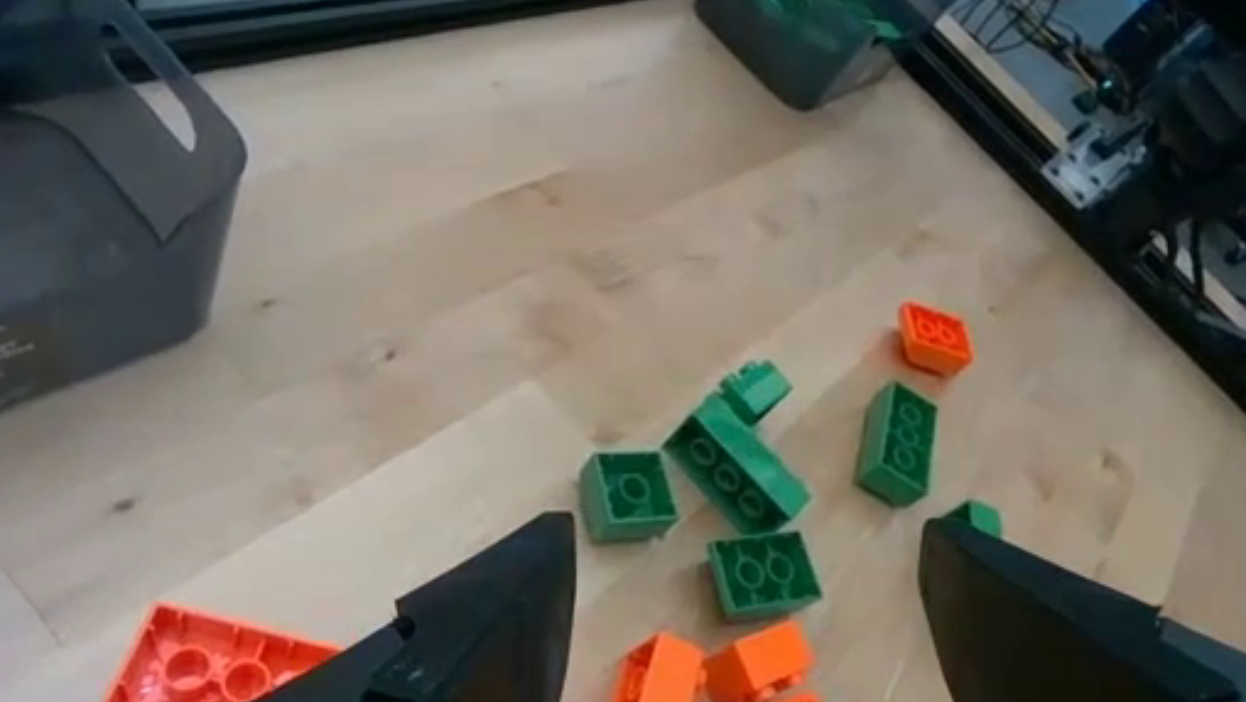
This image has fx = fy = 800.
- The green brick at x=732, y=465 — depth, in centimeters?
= 35.8
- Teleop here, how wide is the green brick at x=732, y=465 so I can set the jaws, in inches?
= 1.4
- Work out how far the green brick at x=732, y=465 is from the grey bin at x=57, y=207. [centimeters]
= 29.0
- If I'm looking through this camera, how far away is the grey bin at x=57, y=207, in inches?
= 12.0
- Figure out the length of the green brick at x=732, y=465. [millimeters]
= 64
